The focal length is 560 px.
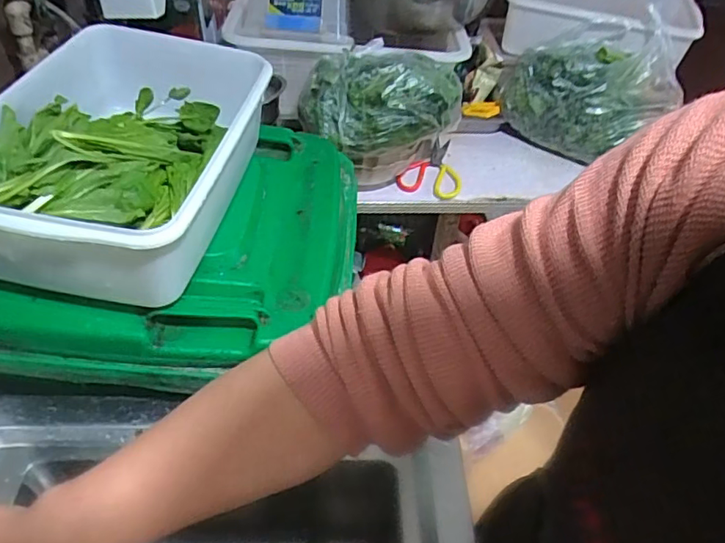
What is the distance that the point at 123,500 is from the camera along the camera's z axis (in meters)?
0.309

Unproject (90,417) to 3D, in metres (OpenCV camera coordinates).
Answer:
(-0.315, 0.170, 0.647)

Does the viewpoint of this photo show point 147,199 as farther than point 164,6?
No

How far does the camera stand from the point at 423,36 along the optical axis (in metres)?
1.157

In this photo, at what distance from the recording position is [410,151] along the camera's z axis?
99.9 cm

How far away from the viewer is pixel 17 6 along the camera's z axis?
0.872m

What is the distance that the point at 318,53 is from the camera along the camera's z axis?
1034 millimetres

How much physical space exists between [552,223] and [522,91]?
0.979m

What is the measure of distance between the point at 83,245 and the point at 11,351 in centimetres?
20.8

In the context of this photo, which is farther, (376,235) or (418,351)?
(376,235)

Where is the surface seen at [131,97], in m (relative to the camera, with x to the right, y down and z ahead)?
(-0.362, -0.274, 0.876)

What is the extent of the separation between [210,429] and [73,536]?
88 mm

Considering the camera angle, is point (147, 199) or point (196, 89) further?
point (196, 89)

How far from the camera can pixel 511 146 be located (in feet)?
3.890

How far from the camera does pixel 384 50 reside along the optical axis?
101.3 centimetres

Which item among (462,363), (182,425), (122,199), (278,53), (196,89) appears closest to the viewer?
(462,363)

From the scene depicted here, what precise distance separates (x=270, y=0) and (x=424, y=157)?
417 millimetres

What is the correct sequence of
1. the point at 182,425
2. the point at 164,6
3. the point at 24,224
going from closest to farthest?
the point at 182,425 < the point at 24,224 < the point at 164,6

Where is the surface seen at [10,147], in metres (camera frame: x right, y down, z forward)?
(-0.380, -0.134, 0.602)

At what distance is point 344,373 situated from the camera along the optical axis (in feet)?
1.019

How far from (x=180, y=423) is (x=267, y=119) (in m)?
0.757

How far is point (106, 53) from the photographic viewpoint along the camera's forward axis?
0.776 metres

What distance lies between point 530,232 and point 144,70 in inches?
28.27
